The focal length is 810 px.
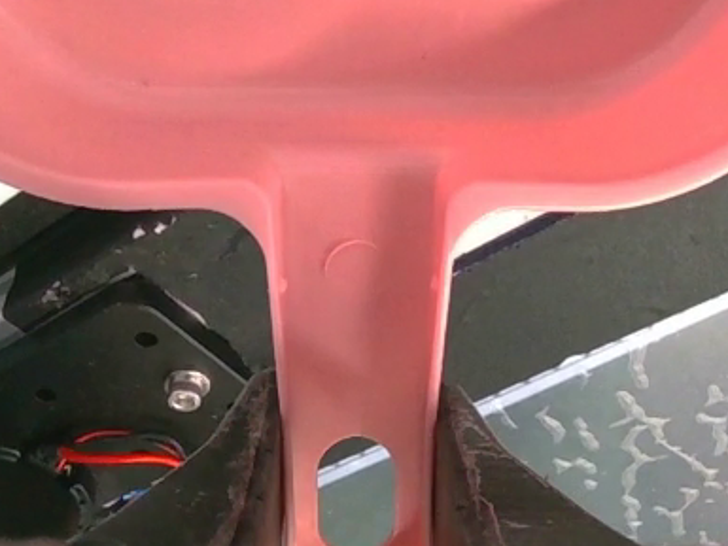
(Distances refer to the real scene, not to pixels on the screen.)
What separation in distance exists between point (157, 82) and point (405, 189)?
0.046 metres

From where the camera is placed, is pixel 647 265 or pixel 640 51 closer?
pixel 640 51

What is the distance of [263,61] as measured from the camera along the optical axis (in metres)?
0.131

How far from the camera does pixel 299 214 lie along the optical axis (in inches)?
4.54

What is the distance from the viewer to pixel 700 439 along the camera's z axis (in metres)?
0.301

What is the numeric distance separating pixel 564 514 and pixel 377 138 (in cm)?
6.0

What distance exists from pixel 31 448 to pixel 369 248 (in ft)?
0.617

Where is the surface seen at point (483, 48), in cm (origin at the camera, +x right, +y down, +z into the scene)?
(1.9, -3.6, 13.0)

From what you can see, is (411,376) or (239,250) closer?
(411,376)

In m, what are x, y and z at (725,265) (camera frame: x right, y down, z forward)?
(0.106, -0.002, 0.237)

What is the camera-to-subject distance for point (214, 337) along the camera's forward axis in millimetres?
245

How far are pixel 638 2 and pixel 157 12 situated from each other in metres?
0.075

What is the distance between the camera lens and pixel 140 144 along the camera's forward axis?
0.389 ft

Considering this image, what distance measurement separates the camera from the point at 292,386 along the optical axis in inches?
4.86

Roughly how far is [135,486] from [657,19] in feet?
0.751

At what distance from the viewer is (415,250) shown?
117mm

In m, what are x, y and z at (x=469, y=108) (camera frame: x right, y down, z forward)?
(0.017, -0.026, 0.128)

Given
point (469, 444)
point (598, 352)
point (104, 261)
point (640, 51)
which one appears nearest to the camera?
point (469, 444)

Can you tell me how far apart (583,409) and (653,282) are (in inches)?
2.43

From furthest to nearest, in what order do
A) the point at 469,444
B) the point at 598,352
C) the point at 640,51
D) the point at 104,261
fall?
the point at 598,352
the point at 104,261
the point at 640,51
the point at 469,444

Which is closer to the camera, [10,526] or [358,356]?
[358,356]

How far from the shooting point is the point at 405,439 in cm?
12.7

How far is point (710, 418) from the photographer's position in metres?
0.292
